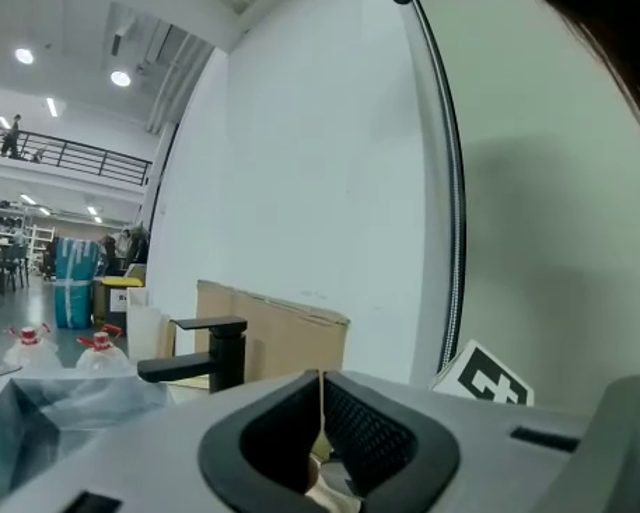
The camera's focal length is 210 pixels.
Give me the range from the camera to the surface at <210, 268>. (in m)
Approx. 0.651 m.
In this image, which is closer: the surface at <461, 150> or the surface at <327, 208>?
The surface at <327, 208>.
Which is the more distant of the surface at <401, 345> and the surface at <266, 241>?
The surface at <266, 241>.
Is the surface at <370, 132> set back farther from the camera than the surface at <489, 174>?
No.
